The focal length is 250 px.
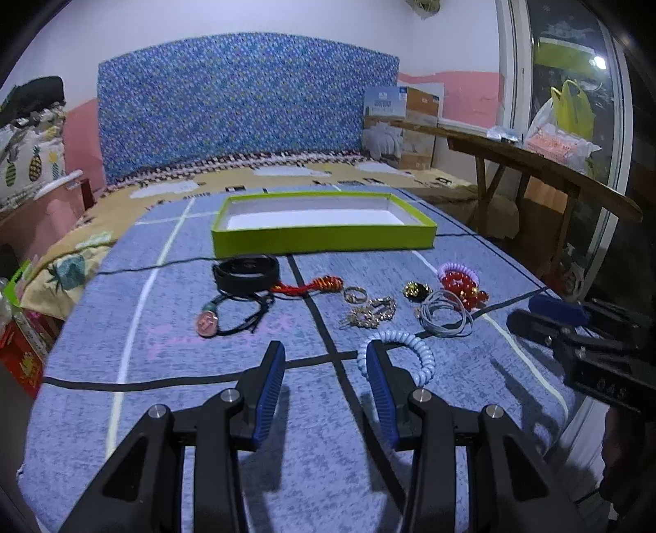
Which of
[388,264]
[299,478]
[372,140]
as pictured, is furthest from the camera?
[372,140]

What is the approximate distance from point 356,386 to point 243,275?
15.5 centimetres

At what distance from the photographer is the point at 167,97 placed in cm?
90.8

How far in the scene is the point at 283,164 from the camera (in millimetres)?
1208

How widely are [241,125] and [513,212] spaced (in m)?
1.532

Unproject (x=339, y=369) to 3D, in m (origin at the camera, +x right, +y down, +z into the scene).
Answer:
(0.010, 0.057, 0.158)

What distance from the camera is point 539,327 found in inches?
4.52

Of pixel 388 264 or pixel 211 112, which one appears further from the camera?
pixel 211 112

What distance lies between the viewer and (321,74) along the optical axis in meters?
1.172

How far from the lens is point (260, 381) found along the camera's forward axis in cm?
8.6

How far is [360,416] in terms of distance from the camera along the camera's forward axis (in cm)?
12.9

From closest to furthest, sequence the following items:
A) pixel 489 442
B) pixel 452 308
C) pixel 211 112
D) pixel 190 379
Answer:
1. pixel 489 442
2. pixel 190 379
3. pixel 452 308
4. pixel 211 112

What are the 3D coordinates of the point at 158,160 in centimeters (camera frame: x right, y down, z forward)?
(-95.5, -69.4, 109.3)

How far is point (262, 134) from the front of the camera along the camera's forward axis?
128.2cm

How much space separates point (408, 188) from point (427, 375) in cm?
91.1

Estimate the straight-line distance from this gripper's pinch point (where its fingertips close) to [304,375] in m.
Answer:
0.034

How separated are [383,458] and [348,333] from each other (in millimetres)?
98

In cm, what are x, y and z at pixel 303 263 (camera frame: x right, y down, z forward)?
(-2.2, -1.9, 26.5)

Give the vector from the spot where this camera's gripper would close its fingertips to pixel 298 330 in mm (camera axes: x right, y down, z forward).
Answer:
(-19, 1, 53)

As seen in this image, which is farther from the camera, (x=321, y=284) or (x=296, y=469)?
(x=321, y=284)

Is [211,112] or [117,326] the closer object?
[117,326]

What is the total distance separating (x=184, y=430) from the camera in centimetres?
6.2

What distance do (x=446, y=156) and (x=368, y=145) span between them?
51.4 centimetres

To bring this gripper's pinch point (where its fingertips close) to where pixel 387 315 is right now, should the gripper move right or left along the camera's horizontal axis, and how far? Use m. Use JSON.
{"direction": "right", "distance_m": 0.052}

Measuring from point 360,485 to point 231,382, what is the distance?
9.8 cm

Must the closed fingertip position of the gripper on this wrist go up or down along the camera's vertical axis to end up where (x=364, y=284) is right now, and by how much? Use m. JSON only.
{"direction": "up", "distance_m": 0.032}

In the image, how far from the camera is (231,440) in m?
0.060
